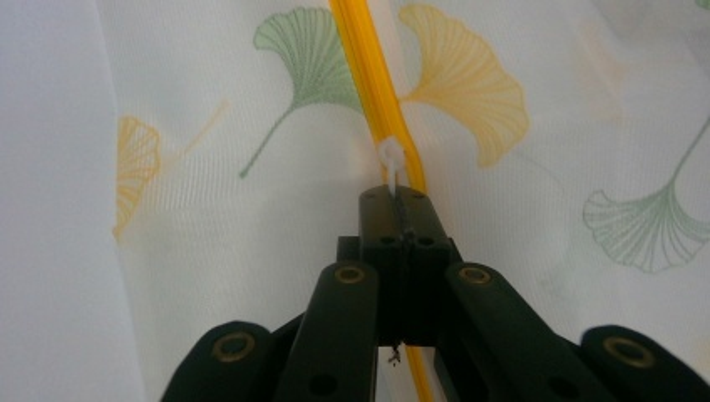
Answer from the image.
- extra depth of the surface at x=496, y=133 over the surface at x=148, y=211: 2.5 cm.
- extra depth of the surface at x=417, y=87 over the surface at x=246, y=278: 2.3 cm.
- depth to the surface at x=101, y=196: 13.0 cm.
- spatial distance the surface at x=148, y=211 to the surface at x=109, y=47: 6.8 cm.
